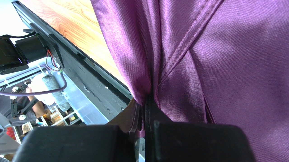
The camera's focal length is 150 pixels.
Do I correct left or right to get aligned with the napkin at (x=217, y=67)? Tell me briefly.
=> To bring the tool in line with the napkin at (x=217, y=67), nudge it right.
